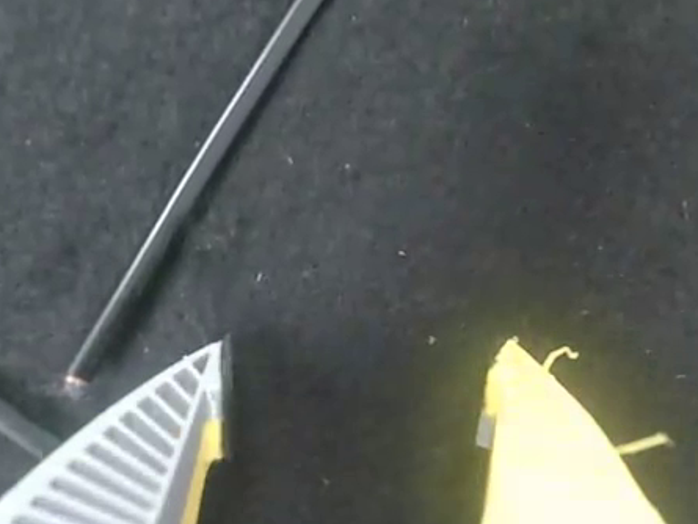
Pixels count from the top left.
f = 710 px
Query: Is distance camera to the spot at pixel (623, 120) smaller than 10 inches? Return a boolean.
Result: true
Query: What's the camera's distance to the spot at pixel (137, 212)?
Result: 4.9 inches
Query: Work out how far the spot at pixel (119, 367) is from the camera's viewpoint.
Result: 4.8 inches
